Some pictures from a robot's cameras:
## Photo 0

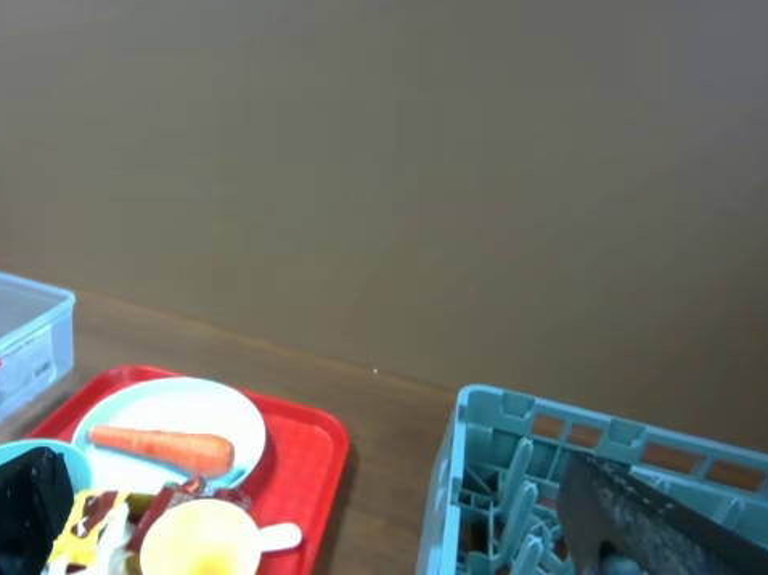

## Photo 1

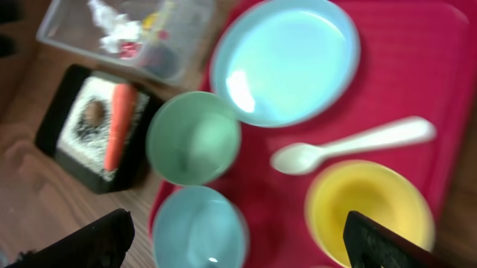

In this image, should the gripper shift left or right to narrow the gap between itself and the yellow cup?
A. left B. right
B
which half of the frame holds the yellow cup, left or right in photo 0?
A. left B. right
A
